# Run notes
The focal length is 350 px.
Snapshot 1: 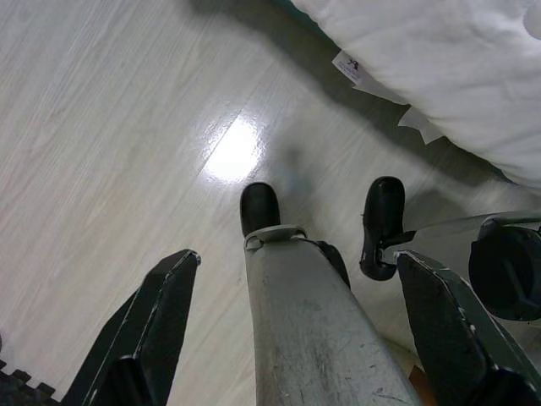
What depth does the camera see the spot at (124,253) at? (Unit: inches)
25.4 inches.
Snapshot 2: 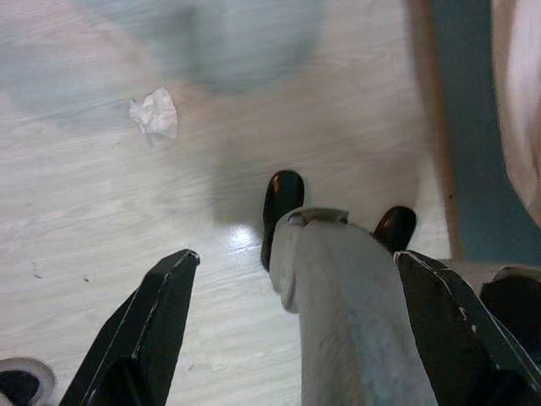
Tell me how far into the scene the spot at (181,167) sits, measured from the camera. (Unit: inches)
24.5 inches.
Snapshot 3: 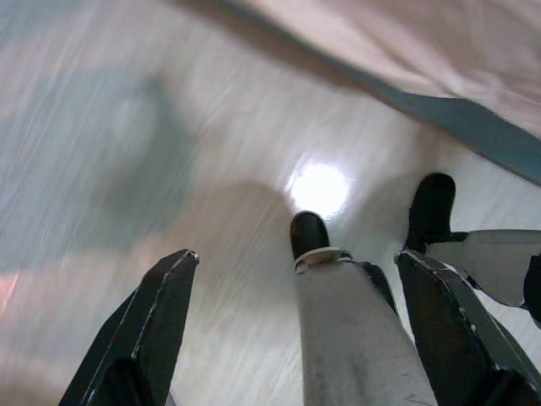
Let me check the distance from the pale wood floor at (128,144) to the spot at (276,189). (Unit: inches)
10.7 inches.
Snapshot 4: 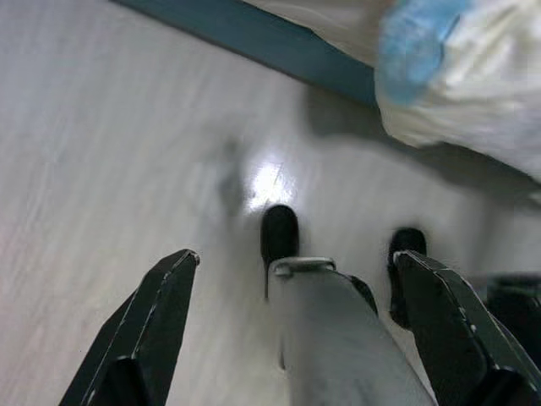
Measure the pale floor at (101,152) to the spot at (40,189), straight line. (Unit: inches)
5.0 inches.
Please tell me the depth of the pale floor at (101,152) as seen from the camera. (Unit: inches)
24.0 inches.
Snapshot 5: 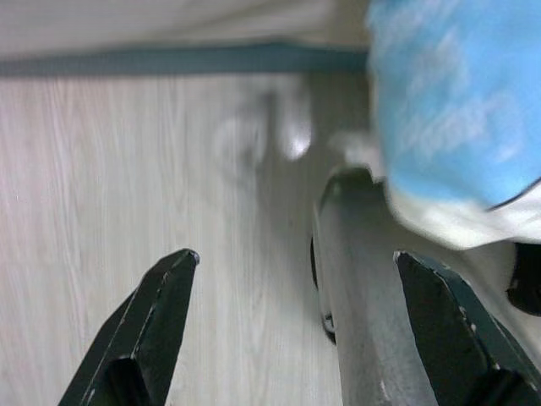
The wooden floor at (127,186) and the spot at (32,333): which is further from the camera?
The spot at (32,333).
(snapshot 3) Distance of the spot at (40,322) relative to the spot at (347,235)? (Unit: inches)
23.3 inches.
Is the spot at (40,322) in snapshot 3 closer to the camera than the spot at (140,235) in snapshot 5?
No.
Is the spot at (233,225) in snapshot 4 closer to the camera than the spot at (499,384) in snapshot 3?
No.
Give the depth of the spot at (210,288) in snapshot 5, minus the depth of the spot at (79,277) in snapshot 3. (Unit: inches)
-3.3 inches.
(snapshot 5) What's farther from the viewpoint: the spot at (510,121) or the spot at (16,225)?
The spot at (16,225).
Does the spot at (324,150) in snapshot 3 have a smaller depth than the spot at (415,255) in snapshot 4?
No.
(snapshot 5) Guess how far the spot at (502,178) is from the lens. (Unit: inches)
3.9 inches.
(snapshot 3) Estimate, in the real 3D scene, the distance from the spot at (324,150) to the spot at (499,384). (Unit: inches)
21.6 inches.
